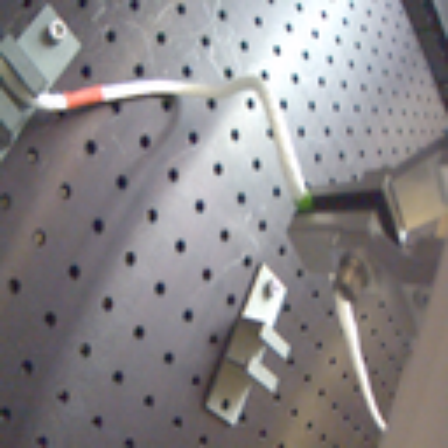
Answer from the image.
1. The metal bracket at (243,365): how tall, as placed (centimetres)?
2.9 centimetres
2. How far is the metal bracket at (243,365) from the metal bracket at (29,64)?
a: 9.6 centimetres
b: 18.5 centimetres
b
